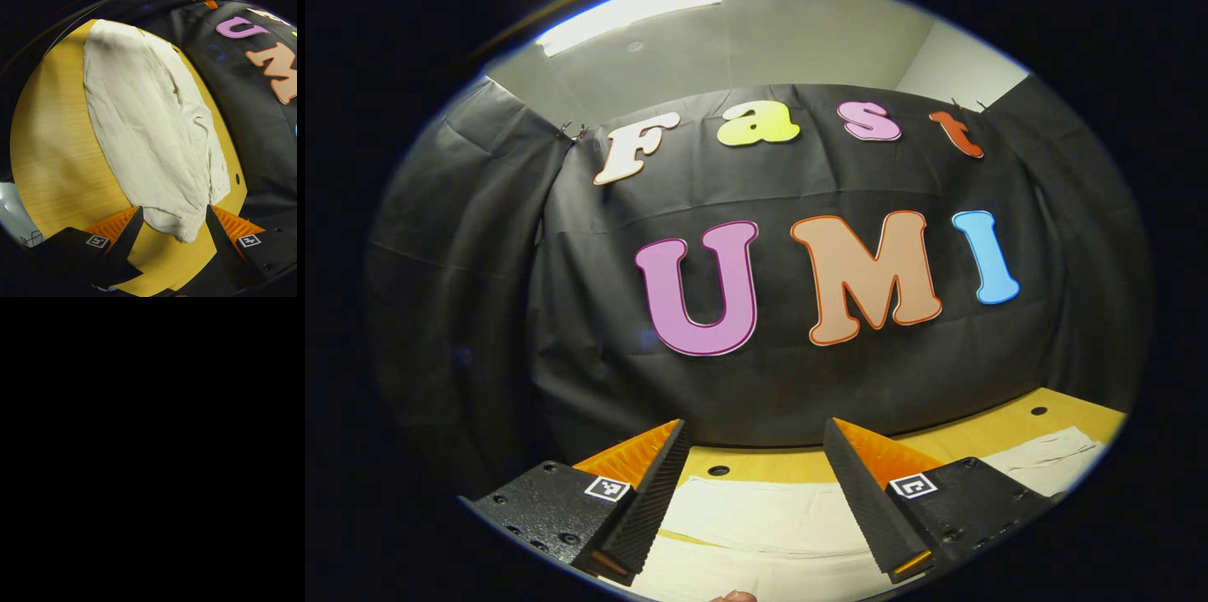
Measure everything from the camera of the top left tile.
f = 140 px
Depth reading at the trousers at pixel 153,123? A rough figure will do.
0.22 m
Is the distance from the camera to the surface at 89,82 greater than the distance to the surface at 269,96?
no
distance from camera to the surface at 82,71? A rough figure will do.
0.17 m
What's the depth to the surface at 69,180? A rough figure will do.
0.13 m
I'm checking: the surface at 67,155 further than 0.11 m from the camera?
yes
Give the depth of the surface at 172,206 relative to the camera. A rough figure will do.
0.18 m
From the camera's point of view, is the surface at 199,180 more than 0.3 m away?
no
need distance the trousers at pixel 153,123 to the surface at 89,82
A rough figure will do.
0.14 m
